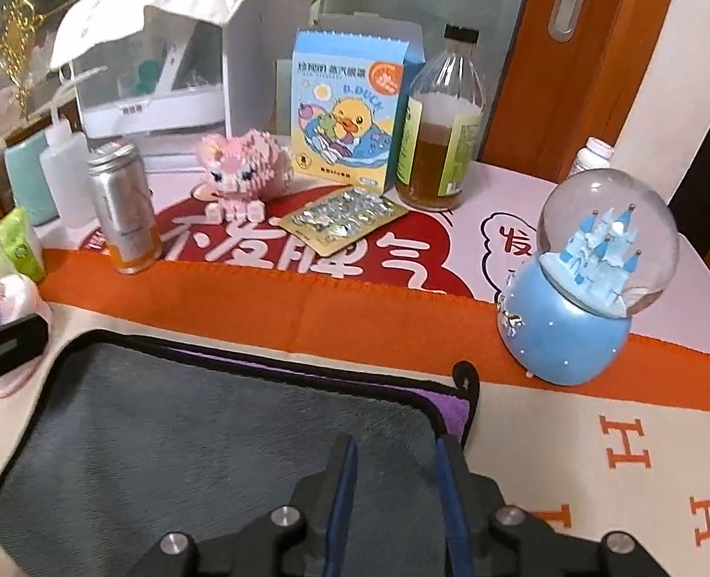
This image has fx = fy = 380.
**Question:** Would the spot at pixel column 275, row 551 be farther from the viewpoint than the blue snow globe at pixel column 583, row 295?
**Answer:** no

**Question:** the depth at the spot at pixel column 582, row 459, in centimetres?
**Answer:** 20 centimetres

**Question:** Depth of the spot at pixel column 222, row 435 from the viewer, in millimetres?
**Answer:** 193 millimetres

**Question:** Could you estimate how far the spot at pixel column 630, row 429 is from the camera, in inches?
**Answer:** 8 inches

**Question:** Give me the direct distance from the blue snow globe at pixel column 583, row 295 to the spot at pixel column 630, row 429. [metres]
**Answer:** 0.12 metres

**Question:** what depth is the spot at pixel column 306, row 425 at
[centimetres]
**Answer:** 20 centimetres

